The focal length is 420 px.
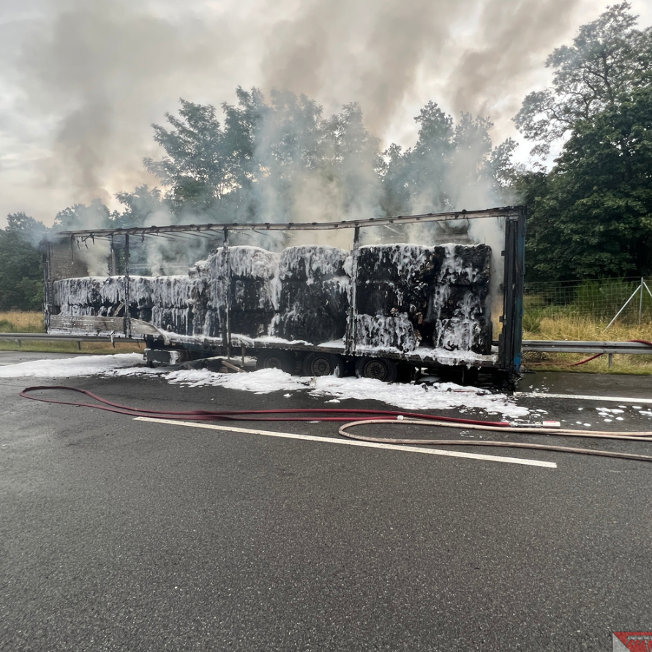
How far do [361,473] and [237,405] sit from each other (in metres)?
2.89

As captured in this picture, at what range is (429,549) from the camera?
2.44 metres

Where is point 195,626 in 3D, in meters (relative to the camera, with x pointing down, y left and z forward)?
(1.36, 0.60, 1.84)

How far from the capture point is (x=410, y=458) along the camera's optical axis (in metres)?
3.88

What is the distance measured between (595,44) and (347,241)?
20.9 metres

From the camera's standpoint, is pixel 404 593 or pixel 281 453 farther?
pixel 281 453

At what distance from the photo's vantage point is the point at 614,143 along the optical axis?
54.5 ft

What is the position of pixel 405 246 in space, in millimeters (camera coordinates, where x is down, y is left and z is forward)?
(-1357, -1326, 7202)

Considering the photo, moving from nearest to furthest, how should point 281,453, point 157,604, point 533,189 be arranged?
point 157,604 < point 281,453 < point 533,189

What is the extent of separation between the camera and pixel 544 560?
236 cm

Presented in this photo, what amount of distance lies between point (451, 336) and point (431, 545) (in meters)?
4.82

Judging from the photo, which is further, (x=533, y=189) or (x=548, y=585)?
(x=533, y=189)

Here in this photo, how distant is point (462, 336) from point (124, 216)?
22.8 meters

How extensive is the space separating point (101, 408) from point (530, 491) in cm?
542

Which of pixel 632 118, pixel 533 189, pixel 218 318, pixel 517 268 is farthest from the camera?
pixel 533 189

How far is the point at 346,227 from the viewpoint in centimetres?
766

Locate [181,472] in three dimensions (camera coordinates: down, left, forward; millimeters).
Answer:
(1279, 1267, 3564)

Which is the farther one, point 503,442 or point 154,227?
point 154,227

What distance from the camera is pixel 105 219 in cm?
2095

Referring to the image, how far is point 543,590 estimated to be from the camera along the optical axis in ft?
6.92

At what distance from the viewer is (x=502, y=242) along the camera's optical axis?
23.0ft

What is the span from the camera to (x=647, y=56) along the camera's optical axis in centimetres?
1910

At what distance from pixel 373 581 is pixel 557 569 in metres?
1.00
